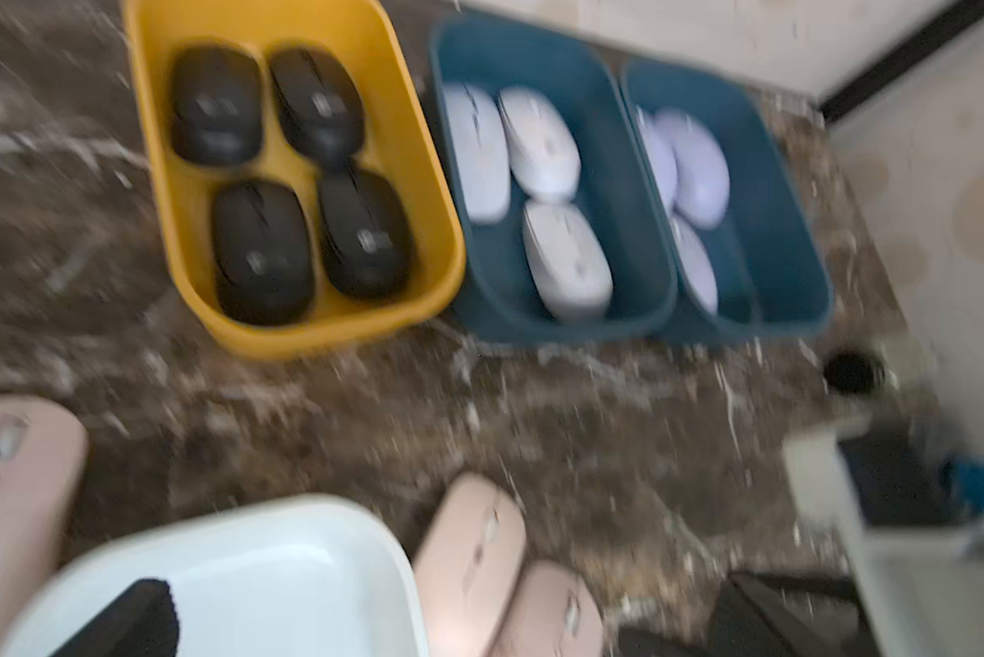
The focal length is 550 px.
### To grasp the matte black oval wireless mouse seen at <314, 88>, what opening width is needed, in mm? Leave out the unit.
57

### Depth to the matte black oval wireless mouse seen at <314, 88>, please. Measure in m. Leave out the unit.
0.375

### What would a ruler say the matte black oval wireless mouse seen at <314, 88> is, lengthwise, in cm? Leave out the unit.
8.8

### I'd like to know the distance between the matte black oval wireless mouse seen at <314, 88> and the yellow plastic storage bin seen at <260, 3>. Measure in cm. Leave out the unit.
6.6

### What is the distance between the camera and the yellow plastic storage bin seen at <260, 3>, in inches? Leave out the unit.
14.8

